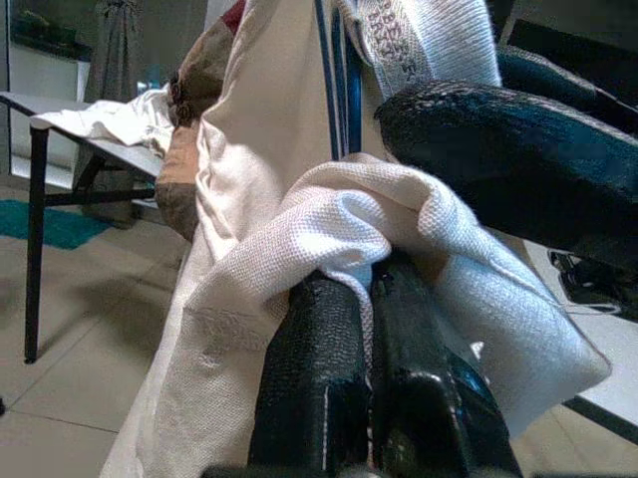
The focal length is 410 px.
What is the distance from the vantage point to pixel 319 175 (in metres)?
0.086

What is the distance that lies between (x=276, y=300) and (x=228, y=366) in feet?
0.100

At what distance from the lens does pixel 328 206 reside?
7.2cm

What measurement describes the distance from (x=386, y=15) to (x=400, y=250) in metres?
0.055

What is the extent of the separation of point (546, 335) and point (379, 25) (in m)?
0.077

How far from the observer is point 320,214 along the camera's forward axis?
0.072m

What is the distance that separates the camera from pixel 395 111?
0.087 m

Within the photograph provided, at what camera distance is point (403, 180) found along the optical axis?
0.244 ft

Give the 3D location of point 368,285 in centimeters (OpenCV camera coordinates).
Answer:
(0.9, 0.8, 7.4)

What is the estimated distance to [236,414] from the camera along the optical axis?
0.100 meters

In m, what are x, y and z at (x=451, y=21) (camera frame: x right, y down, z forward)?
(0.028, -0.048, 0.087)

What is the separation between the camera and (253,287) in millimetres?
74

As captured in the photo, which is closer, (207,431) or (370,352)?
(370,352)

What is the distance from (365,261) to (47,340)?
3.791ft

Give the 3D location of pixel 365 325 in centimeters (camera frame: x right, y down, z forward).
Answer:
(0.7, 1.4, 6.7)

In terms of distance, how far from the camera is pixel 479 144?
0.273 feet

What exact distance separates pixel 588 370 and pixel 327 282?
0.059m

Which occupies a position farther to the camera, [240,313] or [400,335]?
[240,313]

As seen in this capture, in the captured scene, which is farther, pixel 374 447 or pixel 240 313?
pixel 240 313

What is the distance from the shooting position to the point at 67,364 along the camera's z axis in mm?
951
